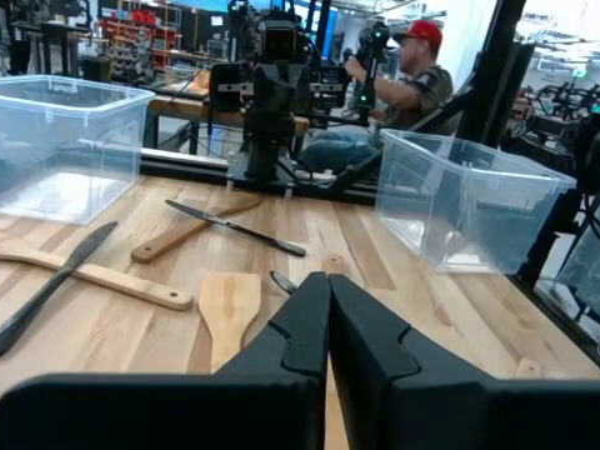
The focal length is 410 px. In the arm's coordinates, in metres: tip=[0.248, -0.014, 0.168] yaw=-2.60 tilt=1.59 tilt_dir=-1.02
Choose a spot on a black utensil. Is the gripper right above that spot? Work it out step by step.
Black utensil: pixel (0, 341)
Where the gripper would land: below the picture
Error right in the picture ≈ -0.195 m
Error up in the picture ≈ 0.143 m
Picture right, in the arm's axes = (cos(yaw), sin(yaw)) = (cos(-2.60), sin(-2.60)) = (-0.857, -0.516)
Picture up, in the arm's axes = (-sin(yaw), cos(yaw)) = (0.516, -0.857)
Move = error right × picture right + error up × picture up = -0.195 × (-0.857, -0.516) + 0.143 × (0.516, -0.857) = (0.241, -0.022) m
Target = tip + move = (0.248, -0.014) + (0.241, -0.022) = (0.489, -0.036) m
Distance to move = √(0.241² + (-0.022)²) = 0.242 m
Lined up (within 0.02 m)? 0.242 ≥ 0.02, so no
